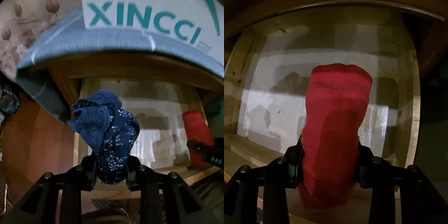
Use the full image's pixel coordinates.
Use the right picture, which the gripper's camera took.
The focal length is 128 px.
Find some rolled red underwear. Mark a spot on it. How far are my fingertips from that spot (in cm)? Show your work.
Where the fingertips would meet: at (329, 138), depth ≈ 12.9 cm
Rolled red underwear: at (337, 122), depth ≈ 8.5 cm
Forward = object depth − fingertip depth = 8.5 − 12.9 = -4.4 cm
Right of the fingertips ≈ 0.5 cm
Down from the fingertips ≈ -2.3 cm
Distance = √(forward² + right² + down²) = √((-4.4)² + 0.5² + (-2.3)²) = 5.0 cm
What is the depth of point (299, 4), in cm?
9.2
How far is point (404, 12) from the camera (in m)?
0.079
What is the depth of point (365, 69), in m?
0.209
